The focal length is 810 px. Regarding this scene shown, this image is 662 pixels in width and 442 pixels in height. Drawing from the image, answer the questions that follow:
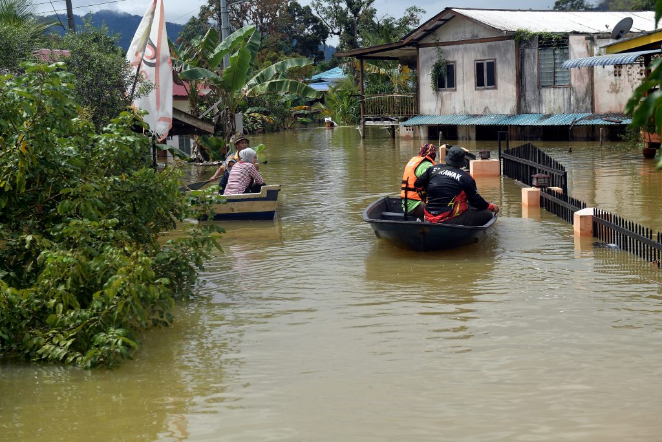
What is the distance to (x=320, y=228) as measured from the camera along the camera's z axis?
1528 centimetres

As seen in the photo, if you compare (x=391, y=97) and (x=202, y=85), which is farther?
(x=391, y=97)

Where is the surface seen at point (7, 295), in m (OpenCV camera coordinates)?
(-2.98, 0.68, 7.49)

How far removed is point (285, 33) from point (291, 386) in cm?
6617

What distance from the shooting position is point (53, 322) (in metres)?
7.69

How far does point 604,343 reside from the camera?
797cm

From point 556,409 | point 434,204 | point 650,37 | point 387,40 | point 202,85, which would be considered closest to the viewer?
point 556,409

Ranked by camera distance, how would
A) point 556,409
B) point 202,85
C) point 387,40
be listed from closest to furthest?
point 556,409 < point 202,85 < point 387,40

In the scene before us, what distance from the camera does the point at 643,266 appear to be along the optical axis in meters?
10.9

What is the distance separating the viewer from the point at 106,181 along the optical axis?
29.5 feet

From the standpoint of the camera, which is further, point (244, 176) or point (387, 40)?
point (387, 40)

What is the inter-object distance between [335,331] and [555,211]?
797 cm

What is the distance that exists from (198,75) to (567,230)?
15.0 meters

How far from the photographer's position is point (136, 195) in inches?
367

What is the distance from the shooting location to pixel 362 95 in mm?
39562

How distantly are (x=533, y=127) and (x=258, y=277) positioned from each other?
2589cm

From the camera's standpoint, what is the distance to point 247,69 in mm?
25906

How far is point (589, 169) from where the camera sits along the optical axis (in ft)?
75.6

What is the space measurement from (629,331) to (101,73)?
42.5ft

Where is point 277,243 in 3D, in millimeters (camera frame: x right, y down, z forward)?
(-925, 388, 13969)

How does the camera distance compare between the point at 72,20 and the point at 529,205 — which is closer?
the point at 529,205

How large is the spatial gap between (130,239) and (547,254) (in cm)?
625

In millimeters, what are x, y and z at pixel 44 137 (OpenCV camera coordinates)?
(-2968, -865, 8453)
